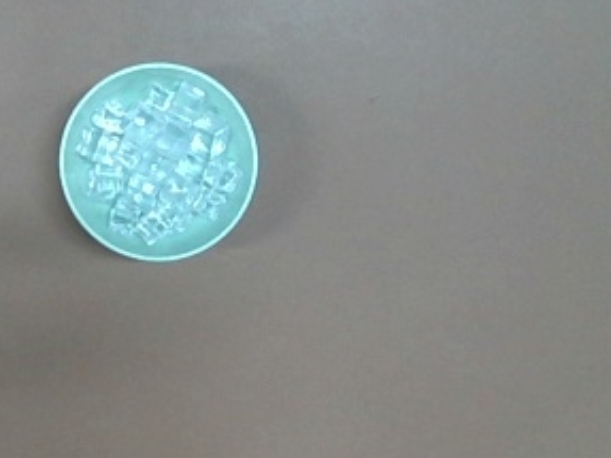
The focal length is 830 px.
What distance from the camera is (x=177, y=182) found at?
0.577 m

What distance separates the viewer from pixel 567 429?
692 mm

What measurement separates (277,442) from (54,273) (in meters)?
0.220

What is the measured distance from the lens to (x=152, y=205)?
0.577 m

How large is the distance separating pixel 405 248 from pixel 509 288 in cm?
8.8

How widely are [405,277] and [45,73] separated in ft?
1.013

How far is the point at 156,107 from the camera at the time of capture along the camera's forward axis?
565 mm

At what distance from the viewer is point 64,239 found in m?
0.598

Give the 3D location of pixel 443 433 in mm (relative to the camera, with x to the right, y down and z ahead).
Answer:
(106, 162, 676)

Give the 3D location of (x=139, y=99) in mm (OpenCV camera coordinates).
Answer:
(-116, -90, 563)

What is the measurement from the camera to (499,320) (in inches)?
26.20

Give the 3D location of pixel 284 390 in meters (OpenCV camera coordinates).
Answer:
(-0.018, 0.126, 0.648)

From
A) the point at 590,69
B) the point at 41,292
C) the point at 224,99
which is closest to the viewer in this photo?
the point at 224,99

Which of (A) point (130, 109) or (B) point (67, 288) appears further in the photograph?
(B) point (67, 288)

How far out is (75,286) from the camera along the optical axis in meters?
0.605

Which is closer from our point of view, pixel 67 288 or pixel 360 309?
pixel 67 288

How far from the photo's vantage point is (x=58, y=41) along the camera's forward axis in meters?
0.573

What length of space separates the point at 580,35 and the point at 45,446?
19.90 inches

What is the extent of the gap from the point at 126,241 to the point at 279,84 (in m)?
0.160

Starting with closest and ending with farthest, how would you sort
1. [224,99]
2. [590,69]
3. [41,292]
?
[224,99]
[41,292]
[590,69]

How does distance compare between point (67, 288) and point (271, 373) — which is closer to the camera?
point (67, 288)

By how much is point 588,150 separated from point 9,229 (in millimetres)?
434

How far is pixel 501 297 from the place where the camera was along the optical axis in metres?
0.662
